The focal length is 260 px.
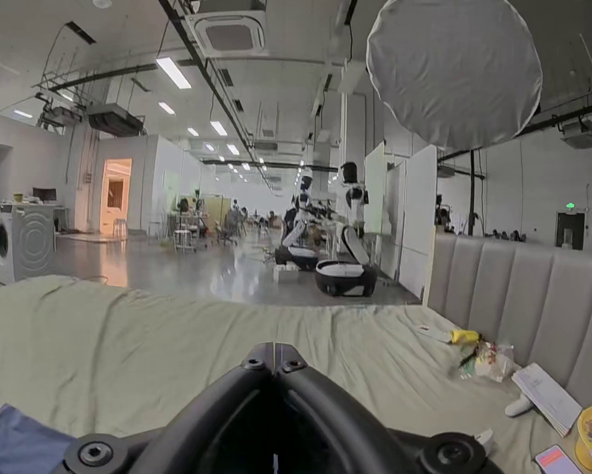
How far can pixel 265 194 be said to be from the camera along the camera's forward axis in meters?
7.36

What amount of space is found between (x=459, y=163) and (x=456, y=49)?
872.9 cm

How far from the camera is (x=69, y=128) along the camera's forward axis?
17.100 ft

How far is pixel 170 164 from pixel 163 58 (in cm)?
392.7

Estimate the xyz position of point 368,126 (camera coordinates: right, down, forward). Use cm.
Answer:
(183.1, -271.7, 597.8)

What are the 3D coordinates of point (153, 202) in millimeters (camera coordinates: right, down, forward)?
(-3827, -939, 6279)

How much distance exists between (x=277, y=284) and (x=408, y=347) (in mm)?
2715

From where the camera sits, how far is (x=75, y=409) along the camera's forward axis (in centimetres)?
28.3

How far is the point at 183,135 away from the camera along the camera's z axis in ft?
23.63

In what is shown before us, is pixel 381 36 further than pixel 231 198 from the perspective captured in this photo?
No

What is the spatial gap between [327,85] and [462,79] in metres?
6.36

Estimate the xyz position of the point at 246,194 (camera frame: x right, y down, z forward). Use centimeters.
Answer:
(-141.1, -122.4, 732.3)

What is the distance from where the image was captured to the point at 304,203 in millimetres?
4016

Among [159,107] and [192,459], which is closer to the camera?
[192,459]

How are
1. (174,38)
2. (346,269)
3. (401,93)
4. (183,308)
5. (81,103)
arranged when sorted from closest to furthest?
(183,308)
(401,93)
(346,269)
(174,38)
(81,103)

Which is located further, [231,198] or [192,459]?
[231,198]

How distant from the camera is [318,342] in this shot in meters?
0.75

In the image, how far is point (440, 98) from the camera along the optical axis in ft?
3.19

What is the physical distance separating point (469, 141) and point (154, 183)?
7.07 m

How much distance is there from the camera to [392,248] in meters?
3.81

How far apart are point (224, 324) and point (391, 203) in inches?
144.90

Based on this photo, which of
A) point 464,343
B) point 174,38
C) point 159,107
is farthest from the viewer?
point 159,107

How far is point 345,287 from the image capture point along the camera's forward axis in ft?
9.28
